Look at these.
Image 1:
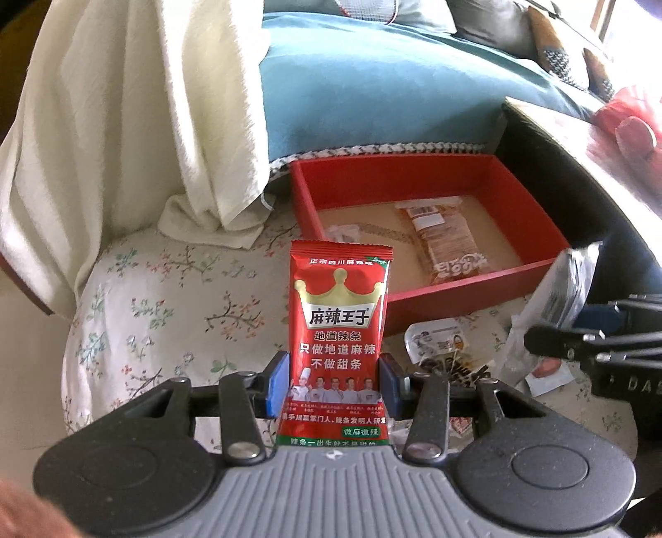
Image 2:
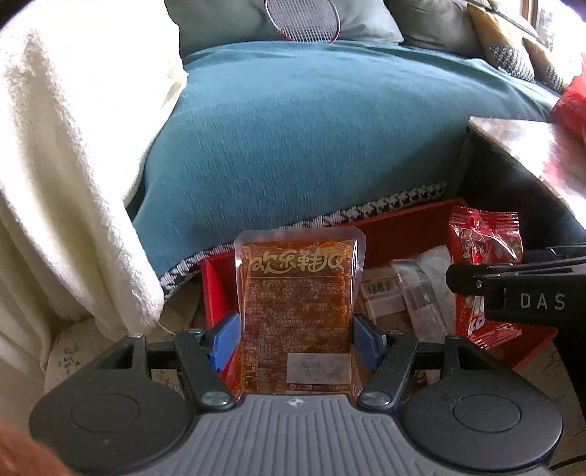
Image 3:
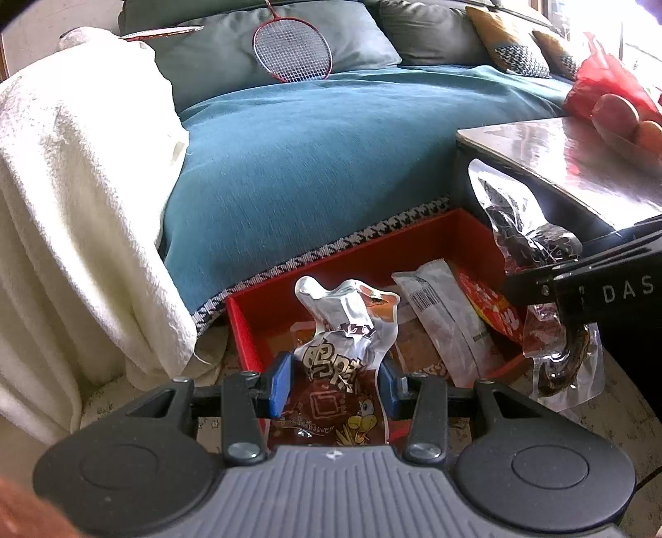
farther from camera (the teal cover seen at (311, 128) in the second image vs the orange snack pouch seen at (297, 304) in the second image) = The teal cover.
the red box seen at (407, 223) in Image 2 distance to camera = 26 cm.
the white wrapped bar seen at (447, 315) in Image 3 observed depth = 26 cm.
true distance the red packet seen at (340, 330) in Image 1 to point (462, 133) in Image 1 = 36 cm.
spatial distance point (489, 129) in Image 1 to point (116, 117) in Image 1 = 47 cm.
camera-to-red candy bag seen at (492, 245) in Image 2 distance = 15 cm.
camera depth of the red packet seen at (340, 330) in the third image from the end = 15 cm.
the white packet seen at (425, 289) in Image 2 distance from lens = 21 cm.
